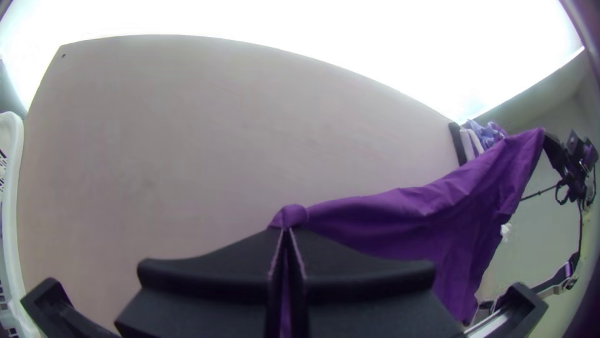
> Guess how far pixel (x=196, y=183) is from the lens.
17.2 cm
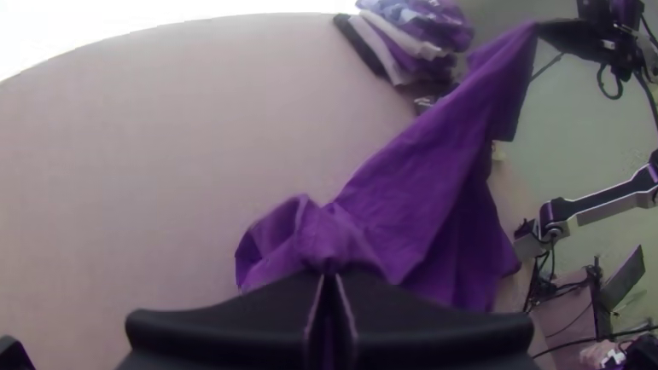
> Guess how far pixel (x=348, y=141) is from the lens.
41.1 cm
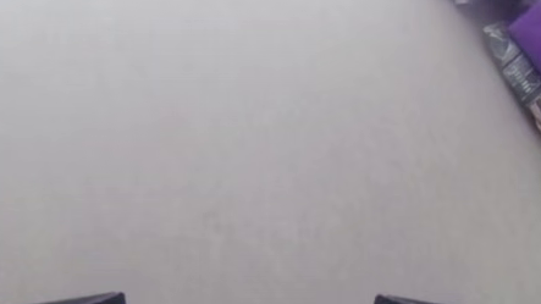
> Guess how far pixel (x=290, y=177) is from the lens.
31.9 cm
